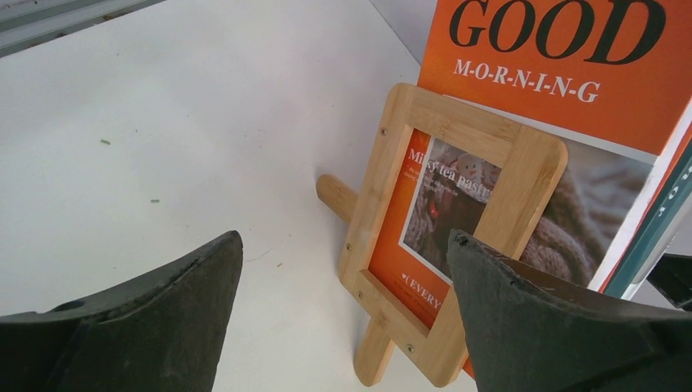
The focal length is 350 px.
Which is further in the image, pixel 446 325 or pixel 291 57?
pixel 291 57

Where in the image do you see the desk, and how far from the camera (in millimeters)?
(163,122), 315 millimeters

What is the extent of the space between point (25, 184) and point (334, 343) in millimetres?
282

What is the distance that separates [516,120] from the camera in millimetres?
221

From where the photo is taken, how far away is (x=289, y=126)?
1.303 ft

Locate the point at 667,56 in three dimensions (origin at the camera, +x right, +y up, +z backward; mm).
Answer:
(146, 64, -159)

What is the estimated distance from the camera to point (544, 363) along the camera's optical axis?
3.02 inches

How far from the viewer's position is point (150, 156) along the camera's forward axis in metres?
0.300

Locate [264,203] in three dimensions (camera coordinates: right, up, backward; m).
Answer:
(-0.082, -0.006, -0.348)

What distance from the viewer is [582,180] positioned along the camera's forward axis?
189 mm

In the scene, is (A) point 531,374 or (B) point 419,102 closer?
(A) point 531,374

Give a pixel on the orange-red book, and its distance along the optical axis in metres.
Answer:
[571,73], 0.193 metres

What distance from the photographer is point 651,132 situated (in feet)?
0.537

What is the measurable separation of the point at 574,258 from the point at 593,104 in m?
0.084

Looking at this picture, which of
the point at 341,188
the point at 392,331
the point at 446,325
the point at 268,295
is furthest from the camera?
the point at 341,188

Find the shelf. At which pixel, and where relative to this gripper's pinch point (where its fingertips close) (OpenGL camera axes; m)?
(457,131), offset (0.077, 0.063, -0.092)

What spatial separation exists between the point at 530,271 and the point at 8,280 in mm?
301

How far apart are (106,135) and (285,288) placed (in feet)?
0.658

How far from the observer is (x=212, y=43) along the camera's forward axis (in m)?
0.373

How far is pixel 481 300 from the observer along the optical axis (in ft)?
0.366
